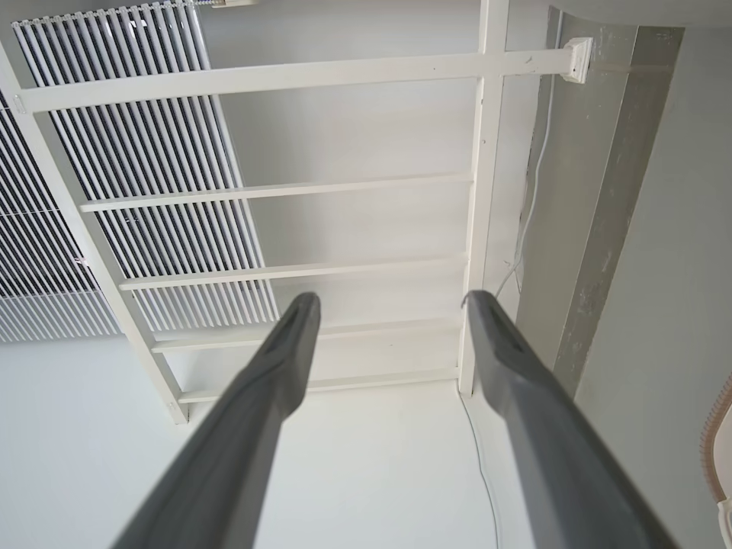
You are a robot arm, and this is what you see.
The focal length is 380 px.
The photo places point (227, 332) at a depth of 107.9 cm.
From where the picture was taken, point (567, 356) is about 82.4 cm away.
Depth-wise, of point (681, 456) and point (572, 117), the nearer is point (681, 456).
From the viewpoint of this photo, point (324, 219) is 105.6 cm away.
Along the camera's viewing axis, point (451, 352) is 109.8 cm out.
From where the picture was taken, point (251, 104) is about 89.9 cm away.
